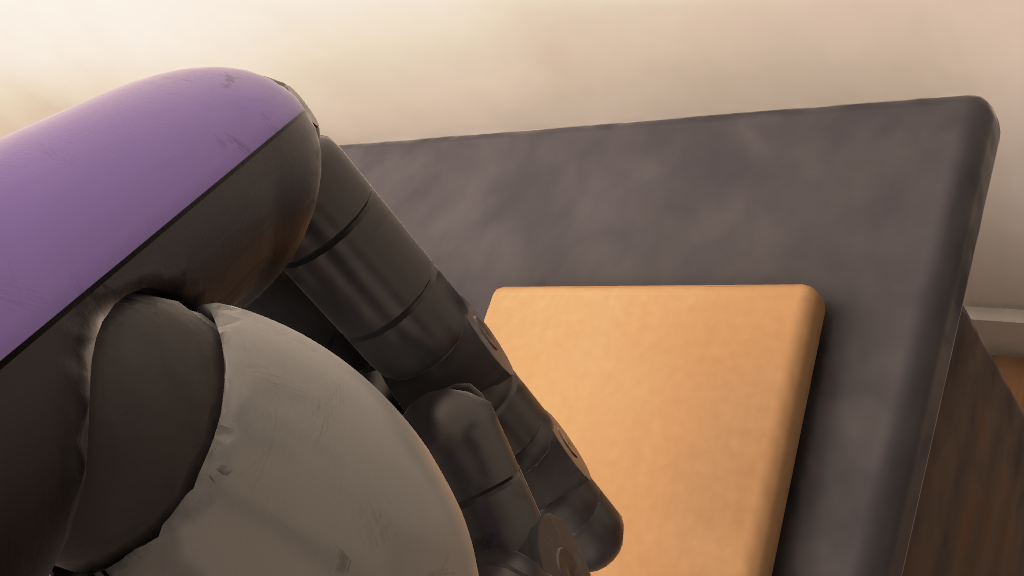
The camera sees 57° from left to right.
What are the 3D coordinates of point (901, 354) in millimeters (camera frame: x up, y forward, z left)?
(-23, 329, -137)

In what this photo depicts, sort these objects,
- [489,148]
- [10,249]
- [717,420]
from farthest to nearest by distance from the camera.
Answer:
1. [489,148]
2. [717,420]
3. [10,249]

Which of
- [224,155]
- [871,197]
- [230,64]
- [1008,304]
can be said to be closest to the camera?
[224,155]

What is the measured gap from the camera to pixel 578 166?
0.478 meters

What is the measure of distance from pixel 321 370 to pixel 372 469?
16 mm

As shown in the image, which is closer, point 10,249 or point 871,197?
point 10,249

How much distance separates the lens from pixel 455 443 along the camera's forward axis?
21.5 centimetres

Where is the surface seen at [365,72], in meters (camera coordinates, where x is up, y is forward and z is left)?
(0.233, 1.012, 0.159)

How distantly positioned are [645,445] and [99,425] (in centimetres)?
26.1

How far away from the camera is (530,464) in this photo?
0.852 feet

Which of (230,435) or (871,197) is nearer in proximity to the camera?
(230,435)

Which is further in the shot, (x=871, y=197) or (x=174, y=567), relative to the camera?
(x=871, y=197)

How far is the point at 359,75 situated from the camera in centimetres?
102.4

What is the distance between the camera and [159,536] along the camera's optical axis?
0.120 meters

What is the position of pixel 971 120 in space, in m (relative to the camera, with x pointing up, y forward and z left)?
(0.064, 0.359, -0.176)

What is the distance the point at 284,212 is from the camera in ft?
0.588

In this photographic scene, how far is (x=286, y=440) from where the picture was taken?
0.127 metres

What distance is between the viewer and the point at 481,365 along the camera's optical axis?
0.802 ft

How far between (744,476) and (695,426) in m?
0.028

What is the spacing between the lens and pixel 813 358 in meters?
0.341

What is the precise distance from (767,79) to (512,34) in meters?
0.230

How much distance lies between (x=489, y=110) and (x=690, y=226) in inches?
23.84

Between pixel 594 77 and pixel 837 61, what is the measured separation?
8.87 inches
